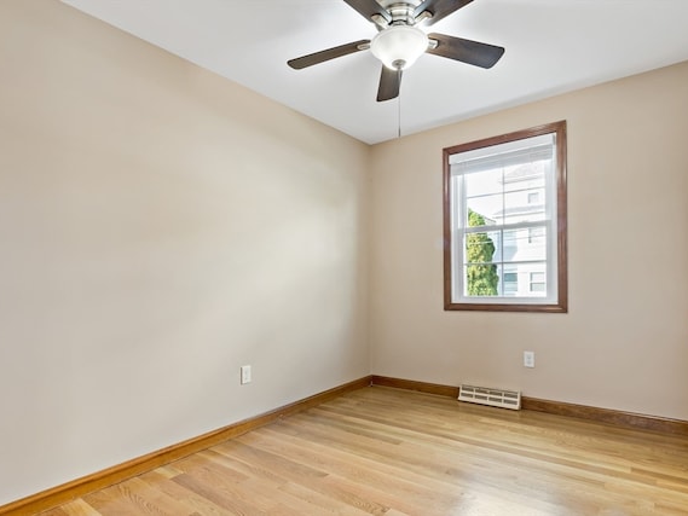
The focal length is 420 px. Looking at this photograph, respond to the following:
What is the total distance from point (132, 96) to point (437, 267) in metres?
2.58

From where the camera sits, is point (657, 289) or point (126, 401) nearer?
point (126, 401)

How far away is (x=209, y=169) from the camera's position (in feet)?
8.79

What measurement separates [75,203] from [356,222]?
7.80 ft

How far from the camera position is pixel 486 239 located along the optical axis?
3490 mm

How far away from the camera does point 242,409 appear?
281cm

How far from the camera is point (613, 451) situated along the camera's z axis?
237 centimetres

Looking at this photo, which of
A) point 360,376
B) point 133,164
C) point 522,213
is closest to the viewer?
point 133,164

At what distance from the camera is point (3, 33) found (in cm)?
185

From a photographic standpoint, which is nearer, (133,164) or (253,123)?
(133,164)

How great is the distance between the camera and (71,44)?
6.78 ft

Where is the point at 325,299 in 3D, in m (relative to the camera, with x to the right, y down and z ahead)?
(-0.15, 0.35, 3.58)

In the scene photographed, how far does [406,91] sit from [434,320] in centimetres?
190

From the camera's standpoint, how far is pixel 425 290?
12.3 feet

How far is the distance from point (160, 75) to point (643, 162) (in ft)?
10.1

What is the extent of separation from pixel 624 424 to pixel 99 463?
10.2 ft

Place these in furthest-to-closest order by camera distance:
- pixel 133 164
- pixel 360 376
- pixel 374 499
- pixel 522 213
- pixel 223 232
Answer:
pixel 360 376 → pixel 522 213 → pixel 223 232 → pixel 133 164 → pixel 374 499

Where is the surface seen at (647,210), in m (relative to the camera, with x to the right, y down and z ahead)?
(1.99, -0.31, 2.71)

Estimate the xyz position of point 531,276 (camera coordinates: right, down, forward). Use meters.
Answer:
(1.46, 0.14, 3.25)

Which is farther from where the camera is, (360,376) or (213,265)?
(360,376)

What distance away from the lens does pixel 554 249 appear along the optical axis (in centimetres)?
312

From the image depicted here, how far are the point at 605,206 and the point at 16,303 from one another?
3416 mm

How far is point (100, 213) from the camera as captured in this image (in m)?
2.15
